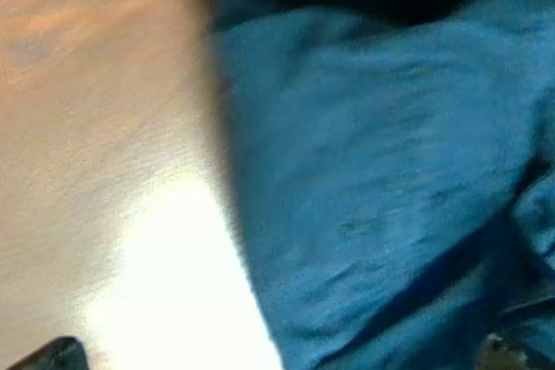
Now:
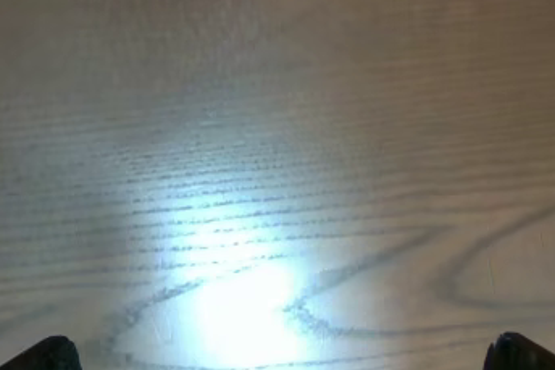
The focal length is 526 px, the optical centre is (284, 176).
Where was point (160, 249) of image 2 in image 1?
hidden
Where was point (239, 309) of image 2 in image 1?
out of view
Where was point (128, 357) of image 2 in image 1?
out of view
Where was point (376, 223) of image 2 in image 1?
hidden
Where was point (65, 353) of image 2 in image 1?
on the gripper
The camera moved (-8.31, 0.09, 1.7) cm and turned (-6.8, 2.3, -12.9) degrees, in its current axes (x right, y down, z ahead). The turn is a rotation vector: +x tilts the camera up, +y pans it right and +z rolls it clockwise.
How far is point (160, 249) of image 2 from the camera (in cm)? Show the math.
Match in image 1: hidden, so can't triangulate
Depth ≈ 27.8 cm
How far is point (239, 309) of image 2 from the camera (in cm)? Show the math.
Match in image 1: out of view, so can't triangulate
Depth ≈ 30.2 cm
